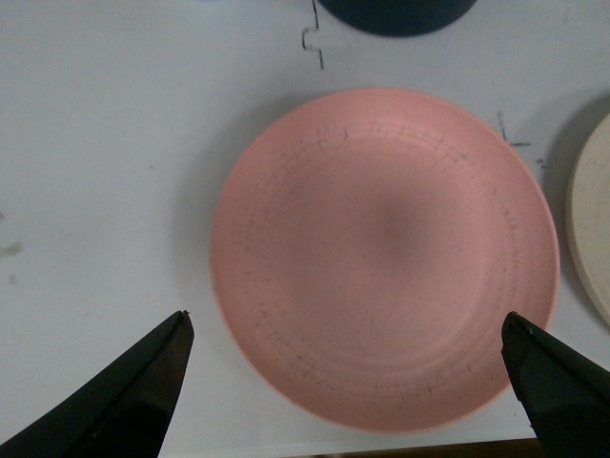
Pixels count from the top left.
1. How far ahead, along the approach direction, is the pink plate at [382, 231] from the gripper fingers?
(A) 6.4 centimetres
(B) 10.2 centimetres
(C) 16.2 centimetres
(C)
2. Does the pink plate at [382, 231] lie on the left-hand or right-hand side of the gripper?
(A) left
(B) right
(B)
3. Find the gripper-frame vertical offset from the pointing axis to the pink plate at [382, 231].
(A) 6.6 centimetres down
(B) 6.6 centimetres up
(A)
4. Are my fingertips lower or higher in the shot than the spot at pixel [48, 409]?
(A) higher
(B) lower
(A)
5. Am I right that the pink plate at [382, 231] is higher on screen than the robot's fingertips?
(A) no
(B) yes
(B)
